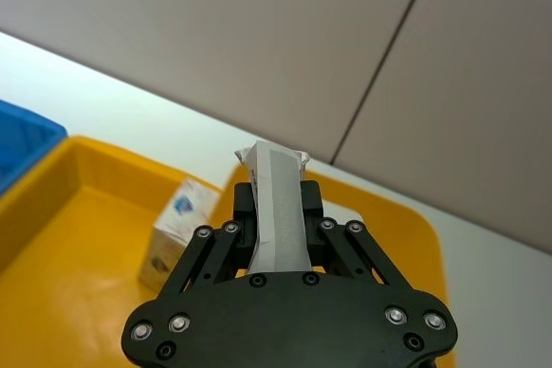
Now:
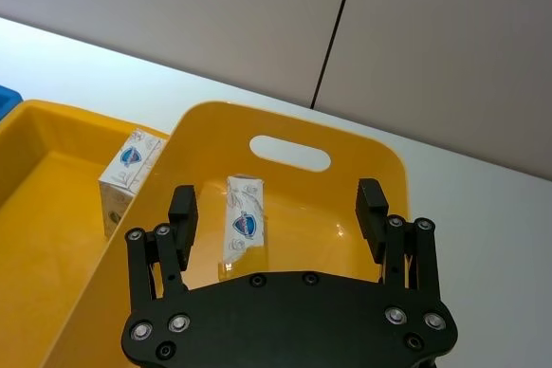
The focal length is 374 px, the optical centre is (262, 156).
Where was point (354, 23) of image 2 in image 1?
[383, 92]
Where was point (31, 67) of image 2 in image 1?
[62, 98]
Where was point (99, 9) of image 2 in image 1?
[135, 49]
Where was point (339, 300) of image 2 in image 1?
on the gripper
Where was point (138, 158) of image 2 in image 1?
[190, 208]
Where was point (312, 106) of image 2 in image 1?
[332, 162]
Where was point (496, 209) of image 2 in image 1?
[505, 279]
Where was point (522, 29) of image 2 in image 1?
[537, 116]
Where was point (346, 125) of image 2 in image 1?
[363, 184]
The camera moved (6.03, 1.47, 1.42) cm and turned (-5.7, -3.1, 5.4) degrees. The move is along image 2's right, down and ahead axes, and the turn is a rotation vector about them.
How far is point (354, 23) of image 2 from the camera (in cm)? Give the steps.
In image 1: (383, 92)
Lens distortion: small
With the camera's turn undone = (383, 92) rotated by (5.7, 3.1, -5.4) degrees = (400, 39)
Disparity in x = 400 - 354 = 46 px
Pixels from centre = 400 - 262 = 138 px
Depth = (focal length · move right - pixels from centre · move ahead) / disparity = (374 · 6.03 - 138 · 1.42) / 46 = (2255.22 - 195.96) / 46 = 2059.26 / 46 = 44.8 cm
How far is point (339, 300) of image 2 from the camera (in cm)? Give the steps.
In image 1: it moves with the camera, so can't triangulate
Depth by eye ≈ 11.0 cm
